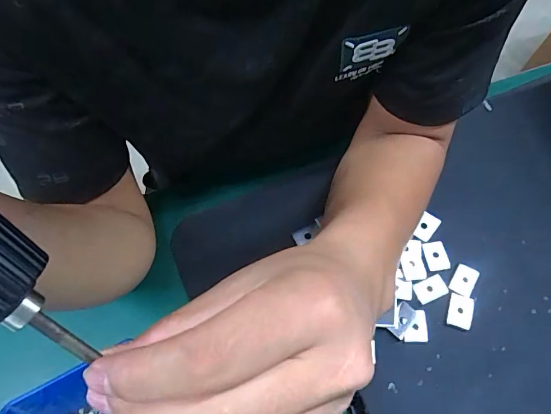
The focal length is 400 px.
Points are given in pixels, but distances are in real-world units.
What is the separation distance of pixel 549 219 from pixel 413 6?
0.917 feet

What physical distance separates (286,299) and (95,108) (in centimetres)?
21.1

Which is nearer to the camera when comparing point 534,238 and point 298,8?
point 298,8

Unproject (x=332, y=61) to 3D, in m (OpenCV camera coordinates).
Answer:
(0.040, -0.101, 0.280)

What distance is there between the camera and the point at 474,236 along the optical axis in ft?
1.30

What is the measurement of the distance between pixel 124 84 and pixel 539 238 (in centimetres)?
39.7

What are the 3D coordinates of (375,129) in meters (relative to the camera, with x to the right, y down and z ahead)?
(0.088, -0.068, 0.355)

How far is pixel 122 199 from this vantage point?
325 millimetres

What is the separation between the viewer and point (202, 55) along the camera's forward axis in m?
0.26

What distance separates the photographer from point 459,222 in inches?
15.92

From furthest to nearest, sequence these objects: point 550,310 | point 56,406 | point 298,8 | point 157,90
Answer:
point 550,310 > point 56,406 > point 157,90 > point 298,8

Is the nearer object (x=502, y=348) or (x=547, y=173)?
(x=502, y=348)

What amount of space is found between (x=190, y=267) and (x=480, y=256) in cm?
27.8

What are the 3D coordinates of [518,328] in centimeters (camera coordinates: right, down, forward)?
(21.5, 10.8, 35.7)

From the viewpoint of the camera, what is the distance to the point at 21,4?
0.22m

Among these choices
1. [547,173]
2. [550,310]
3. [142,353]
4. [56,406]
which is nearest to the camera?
[142,353]

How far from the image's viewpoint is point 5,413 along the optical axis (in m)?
0.30

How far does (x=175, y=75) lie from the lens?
0.877ft

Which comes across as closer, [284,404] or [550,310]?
[284,404]

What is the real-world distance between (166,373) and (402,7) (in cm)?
24.6

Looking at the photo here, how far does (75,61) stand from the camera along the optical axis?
0.807 feet

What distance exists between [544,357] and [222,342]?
1.141 ft

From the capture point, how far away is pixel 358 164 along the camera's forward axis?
1.015ft
